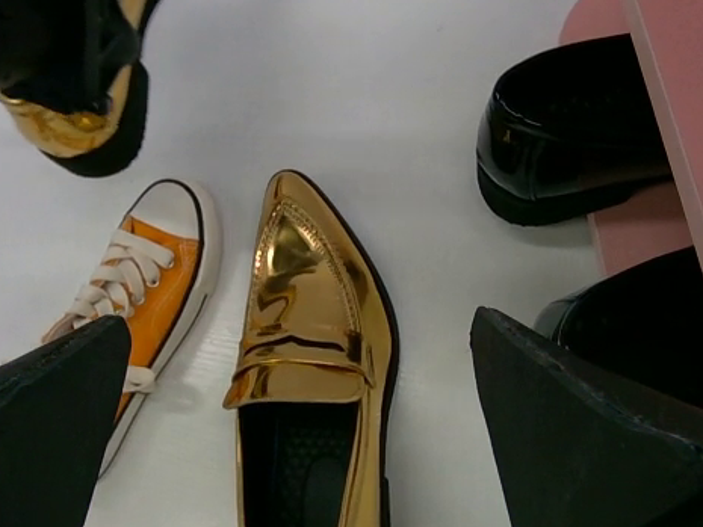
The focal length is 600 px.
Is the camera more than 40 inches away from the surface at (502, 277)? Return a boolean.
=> False
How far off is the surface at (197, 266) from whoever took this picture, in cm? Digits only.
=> 43.5
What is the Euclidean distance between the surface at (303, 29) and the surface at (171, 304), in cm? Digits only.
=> 27.0
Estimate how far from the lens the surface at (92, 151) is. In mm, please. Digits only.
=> 352
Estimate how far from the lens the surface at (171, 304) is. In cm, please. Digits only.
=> 42.5
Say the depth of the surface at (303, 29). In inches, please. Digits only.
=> 20.5
